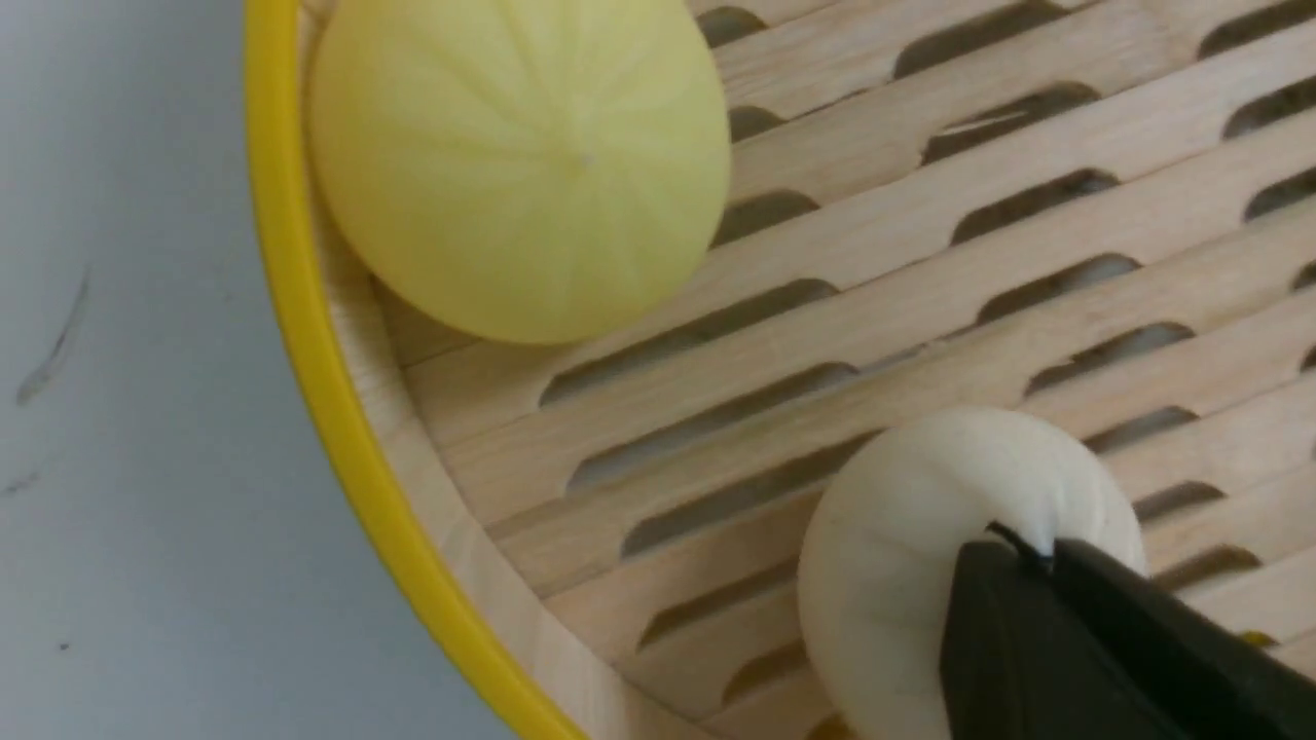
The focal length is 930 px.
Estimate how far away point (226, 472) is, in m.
0.172
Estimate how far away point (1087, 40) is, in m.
0.154
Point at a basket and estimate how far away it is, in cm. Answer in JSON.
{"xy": [1016, 237], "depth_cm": 15.5}
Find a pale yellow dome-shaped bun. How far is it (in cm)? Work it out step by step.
Location: (971, 469)
Endpoints: (816, 670), (1080, 443)
Size in pixels = √((1080 - 816)² + (670 - 443)²) = 348 px
Actual size ≈ 4.9 cm
Depth = focal length × actual size / size in pixels = 930 × 4.9 / 348 = 13.1 cm
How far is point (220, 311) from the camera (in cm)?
17.0
